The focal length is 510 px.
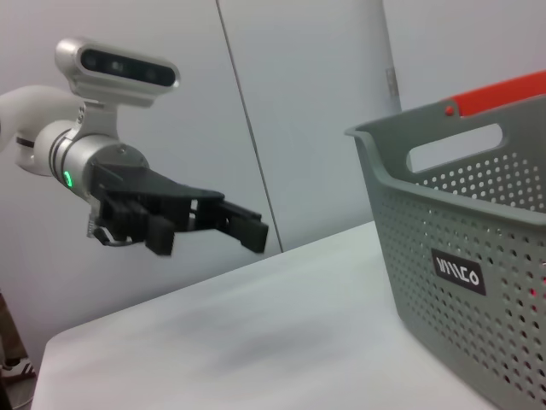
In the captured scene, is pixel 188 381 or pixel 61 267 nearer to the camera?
pixel 188 381

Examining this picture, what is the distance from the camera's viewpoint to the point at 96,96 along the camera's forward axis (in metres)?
0.414

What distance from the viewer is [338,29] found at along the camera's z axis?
0.786 meters

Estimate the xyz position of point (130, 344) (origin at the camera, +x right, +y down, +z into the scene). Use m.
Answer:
(-0.176, 0.164, 0.621)

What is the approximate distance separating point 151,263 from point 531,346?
58.0cm

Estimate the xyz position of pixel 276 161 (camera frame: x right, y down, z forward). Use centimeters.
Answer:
(-0.1, -7.1, 80.2)

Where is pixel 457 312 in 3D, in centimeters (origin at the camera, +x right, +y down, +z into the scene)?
(12.8, 7.4, 36.9)

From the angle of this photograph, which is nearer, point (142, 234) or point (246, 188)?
point (142, 234)

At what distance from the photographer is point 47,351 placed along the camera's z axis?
666 millimetres

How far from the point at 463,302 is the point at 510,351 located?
0.146ft

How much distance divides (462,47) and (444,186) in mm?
299

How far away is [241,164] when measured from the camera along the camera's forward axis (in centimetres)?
78.6

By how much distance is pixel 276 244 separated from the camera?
0.828 m

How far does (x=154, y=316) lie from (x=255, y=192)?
24.0 centimetres

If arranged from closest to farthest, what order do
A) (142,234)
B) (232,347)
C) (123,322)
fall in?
(142,234), (232,347), (123,322)

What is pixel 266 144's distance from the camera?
2.599 feet

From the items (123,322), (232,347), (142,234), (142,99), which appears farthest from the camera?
(123,322)

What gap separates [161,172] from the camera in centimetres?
75.4

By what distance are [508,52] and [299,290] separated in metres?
0.426

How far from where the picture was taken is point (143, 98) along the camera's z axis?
1.410ft

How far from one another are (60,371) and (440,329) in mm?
433

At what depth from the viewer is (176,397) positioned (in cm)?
48.5

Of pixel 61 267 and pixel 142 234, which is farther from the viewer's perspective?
pixel 61 267
